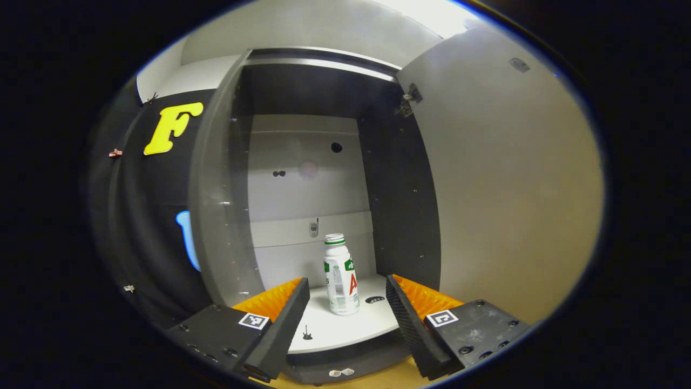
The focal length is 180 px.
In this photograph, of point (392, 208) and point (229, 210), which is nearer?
point (229, 210)

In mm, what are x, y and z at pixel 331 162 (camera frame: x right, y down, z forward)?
(-42, -128, 555)

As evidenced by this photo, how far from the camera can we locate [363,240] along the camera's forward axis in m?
0.556

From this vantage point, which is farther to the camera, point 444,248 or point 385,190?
point 385,190

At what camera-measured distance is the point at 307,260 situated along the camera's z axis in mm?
495

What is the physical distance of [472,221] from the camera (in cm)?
23.0

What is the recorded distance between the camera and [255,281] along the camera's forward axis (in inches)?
13.84

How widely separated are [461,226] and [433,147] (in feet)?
0.586

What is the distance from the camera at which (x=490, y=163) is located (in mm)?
187

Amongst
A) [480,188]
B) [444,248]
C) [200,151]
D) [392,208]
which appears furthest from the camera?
[392,208]

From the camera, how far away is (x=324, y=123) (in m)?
0.560

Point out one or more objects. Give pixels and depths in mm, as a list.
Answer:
- cabinet shelf (345,327): 268 mm

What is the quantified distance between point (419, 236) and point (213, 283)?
0.400m

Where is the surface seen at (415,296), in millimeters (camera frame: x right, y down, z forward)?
(51, 81, 97)

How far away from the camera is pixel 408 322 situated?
73mm

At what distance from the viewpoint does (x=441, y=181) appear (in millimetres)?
291

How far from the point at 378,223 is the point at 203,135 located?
1.697 feet

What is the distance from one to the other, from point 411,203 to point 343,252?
0.202 m
